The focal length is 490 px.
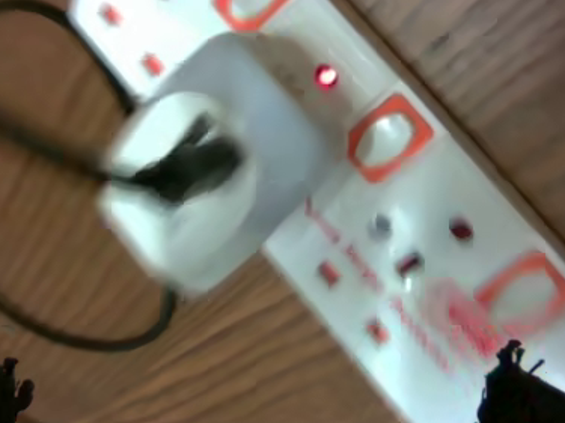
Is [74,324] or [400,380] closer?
[400,380]

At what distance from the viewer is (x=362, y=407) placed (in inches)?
7.65

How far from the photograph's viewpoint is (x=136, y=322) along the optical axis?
0.234 metres

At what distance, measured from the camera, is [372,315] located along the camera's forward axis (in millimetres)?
150

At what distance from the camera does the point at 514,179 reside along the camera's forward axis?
14.5 cm

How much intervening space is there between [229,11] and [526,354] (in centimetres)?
12.5

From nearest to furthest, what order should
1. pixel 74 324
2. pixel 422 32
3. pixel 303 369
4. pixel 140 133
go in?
pixel 140 133
pixel 422 32
pixel 303 369
pixel 74 324

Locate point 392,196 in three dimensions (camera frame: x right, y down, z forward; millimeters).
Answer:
(30, -4, 137)

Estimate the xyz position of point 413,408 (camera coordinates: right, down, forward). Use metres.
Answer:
(0.041, 0.061, 0.155)

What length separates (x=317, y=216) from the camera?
147mm

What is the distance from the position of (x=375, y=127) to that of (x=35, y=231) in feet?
0.631

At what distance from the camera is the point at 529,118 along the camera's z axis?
13.9 cm

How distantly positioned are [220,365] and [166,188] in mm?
145

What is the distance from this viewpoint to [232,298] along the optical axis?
20.5cm

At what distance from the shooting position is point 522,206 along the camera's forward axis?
0.451ft

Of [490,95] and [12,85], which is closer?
[490,95]

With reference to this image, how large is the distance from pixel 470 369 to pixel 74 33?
0.190 metres

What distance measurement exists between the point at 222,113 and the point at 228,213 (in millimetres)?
24

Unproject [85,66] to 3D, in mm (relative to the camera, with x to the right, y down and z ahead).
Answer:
(-83, -61, 199)

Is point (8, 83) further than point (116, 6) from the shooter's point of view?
Yes

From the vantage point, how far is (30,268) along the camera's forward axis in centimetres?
25.7

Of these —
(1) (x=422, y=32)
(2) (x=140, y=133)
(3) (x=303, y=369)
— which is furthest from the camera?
(3) (x=303, y=369)

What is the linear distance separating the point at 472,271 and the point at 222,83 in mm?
82
